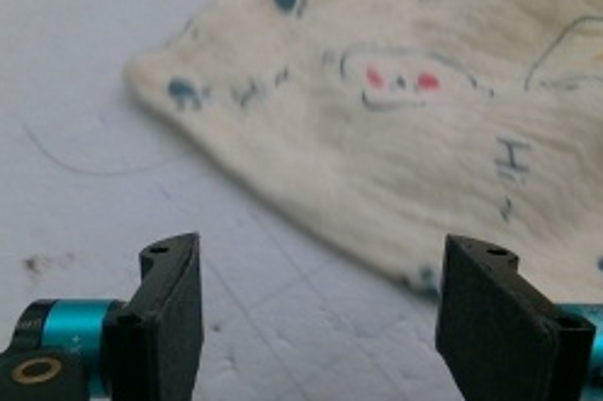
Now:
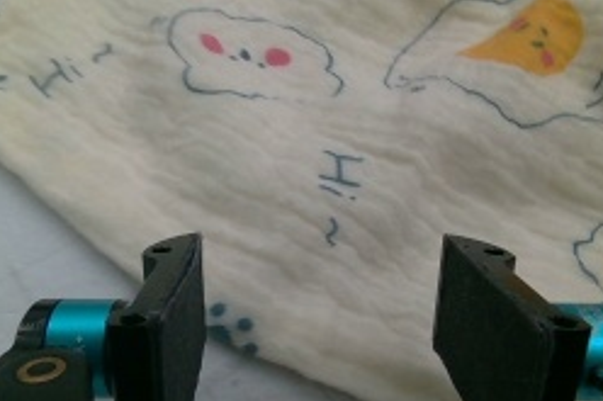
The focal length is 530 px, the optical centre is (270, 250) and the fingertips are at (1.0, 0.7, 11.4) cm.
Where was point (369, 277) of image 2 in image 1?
[537, 247]
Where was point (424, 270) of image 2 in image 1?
[577, 241]
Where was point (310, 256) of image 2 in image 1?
[490, 230]
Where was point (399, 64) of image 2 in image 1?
[535, 77]
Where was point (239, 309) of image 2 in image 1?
[440, 269]
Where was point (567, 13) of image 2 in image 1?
out of view
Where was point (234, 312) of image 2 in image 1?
[430, 269]
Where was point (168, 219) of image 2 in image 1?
[371, 205]
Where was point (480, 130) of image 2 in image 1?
out of view
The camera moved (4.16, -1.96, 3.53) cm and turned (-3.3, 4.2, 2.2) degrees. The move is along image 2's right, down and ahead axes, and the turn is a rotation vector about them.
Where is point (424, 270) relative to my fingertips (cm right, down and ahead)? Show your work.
In image 1: (577, 241)
Lens distortion: small
Without the rotation = (577, 241) rotated by (3.3, -4.2, -2.2) degrees = (527, 201)
Parallax in x = 527 - 424 = 103 px
Pixels from centre = 527 - 270 = 257 px
Depth = (focal length · move right - pixels from centre · move ahead) / parallax = (530 · 4.16 - 257 · 3.53) / 103 = (2204.8 - 907.21) / 103 = 1297.59 / 103 = 12.6 cm
Right of the camera = (x - centre x) · depth / focal length = (424 - 270) · 12.6 / 530 = 3.7 cm
Down from the camera = (y - centre y) · depth / focal length = (270 - 250) · 12.6 / 530 = 0.5 cm
Offset = (right, down, depth) - fingertips = (3.7, 0.5, 12.6) - (1.0, 0.7, 11.4) = (2.7, -0.2, 1.2) cm
Would closing now pinch that exact spot? maybe
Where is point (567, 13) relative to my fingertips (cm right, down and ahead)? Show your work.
In image 1: out of view, so can't triangulate
Estimated depth ≈ 18.9 cm
Right of the camera ≈ 10.7 cm
Down from the camera ≈ -8.6 cm
Offset = (right, down, depth) - fingertips = (10.7, -8.6, 18.9) - (1.0, 0.7, 11.4) = (9.7, -9.3, 7.5) cm
Would closing now pinch that exact spot? no
